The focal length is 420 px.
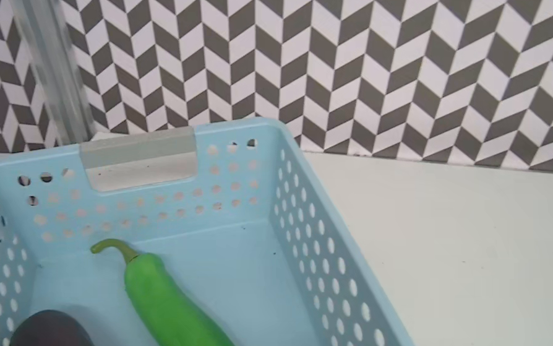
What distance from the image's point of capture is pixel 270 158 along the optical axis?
34.1cm

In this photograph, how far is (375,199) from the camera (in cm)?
39.3

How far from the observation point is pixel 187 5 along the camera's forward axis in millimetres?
374

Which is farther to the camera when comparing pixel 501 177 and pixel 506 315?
pixel 501 177

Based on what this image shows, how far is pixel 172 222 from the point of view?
1.094 feet

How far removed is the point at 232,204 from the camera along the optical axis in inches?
13.78

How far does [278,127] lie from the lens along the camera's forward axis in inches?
13.00

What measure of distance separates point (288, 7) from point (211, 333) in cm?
26.2

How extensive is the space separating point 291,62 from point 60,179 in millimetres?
228

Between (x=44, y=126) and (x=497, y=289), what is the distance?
1.466 ft

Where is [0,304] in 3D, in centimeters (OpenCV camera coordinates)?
(-17.3, 7.7, 22.6)

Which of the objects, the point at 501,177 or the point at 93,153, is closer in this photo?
the point at 93,153

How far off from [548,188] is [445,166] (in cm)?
8.3

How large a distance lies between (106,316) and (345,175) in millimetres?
251

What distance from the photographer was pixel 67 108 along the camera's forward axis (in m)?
0.45

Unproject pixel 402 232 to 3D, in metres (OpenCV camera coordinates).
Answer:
(0.097, 0.047, 0.363)

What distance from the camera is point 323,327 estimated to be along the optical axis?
0.27 m

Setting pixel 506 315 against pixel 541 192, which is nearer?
pixel 506 315

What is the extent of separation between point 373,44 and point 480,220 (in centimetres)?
16.3

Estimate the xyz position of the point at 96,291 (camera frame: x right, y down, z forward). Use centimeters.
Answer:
(-13.3, 8.3, 28.2)

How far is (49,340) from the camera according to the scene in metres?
0.20
